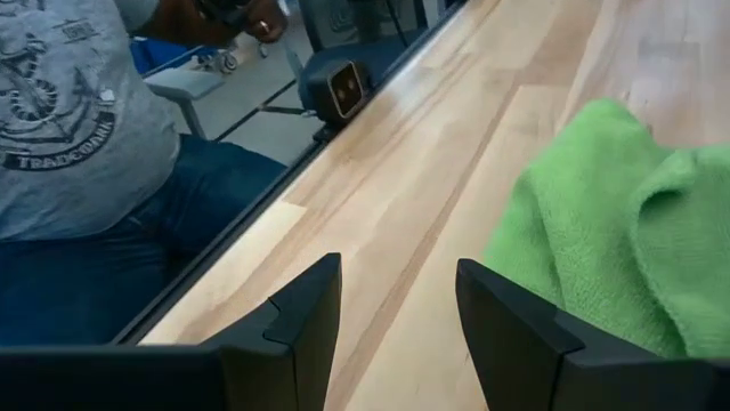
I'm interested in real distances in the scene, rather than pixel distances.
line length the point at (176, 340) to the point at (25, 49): 0.549m
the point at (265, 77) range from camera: 2.893m
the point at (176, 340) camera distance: 0.219m
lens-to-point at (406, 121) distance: 0.344m
